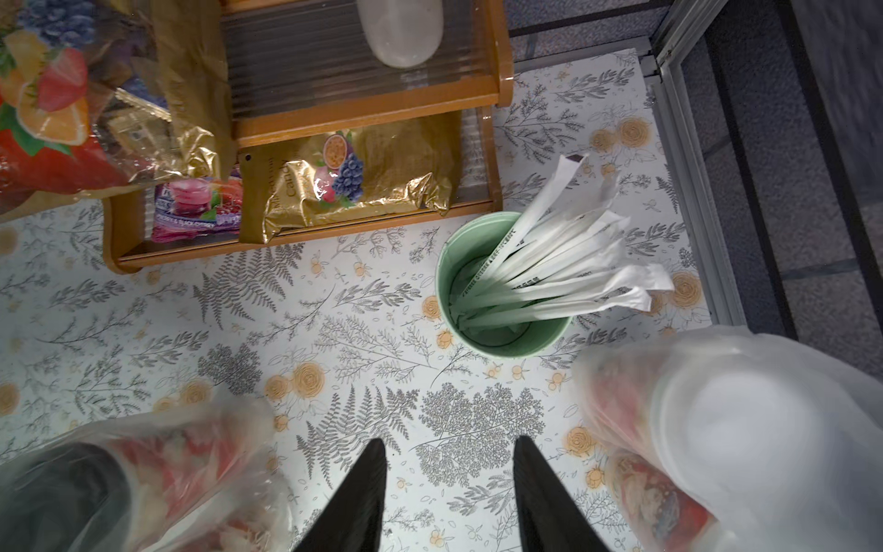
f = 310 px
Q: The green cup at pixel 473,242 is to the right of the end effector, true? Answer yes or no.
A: Yes.
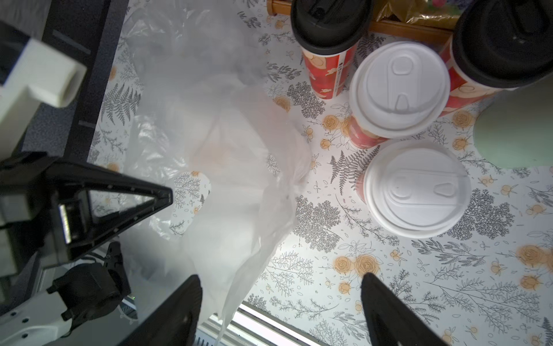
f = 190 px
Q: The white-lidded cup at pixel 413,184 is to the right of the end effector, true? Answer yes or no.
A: Yes.
